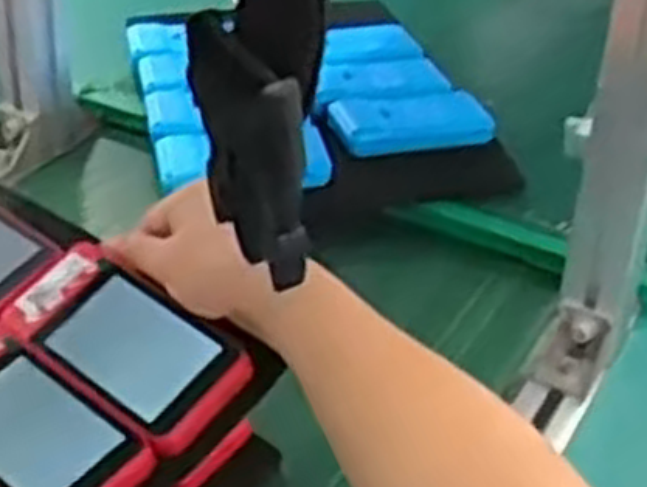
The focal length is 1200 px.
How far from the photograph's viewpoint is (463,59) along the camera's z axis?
175.4cm

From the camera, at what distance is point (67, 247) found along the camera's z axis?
62.9 centimetres

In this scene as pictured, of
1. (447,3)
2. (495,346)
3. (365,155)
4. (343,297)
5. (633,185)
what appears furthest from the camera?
(447,3)

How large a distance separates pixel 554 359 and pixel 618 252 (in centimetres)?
7.8

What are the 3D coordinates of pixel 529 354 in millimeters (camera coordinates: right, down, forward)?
(132, 71, 767)

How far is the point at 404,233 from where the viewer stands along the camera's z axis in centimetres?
83.6

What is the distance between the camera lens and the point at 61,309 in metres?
0.59

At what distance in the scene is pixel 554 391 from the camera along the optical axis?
72.4cm

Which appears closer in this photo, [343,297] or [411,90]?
[343,297]

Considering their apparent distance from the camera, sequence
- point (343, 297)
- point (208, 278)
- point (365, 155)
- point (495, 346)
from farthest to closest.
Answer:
point (365, 155) → point (495, 346) → point (208, 278) → point (343, 297)

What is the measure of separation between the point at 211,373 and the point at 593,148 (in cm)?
26.8

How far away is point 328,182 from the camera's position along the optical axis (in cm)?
85.7

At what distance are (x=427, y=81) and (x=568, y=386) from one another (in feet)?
1.09

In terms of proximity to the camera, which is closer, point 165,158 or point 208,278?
point 208,278

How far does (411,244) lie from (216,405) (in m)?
0.30

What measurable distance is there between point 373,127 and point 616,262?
9.54 inches

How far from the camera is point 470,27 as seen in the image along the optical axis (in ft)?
5.63

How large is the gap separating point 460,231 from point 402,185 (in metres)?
0.06

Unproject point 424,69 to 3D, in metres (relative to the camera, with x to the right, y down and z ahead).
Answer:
(0.084, -0.145, 0.987)

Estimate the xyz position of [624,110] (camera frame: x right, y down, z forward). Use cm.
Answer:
(16.8, -7.4, 66.1)

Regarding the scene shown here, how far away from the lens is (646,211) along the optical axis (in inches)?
26.93

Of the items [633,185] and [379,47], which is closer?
[633,185]

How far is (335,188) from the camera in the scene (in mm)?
854
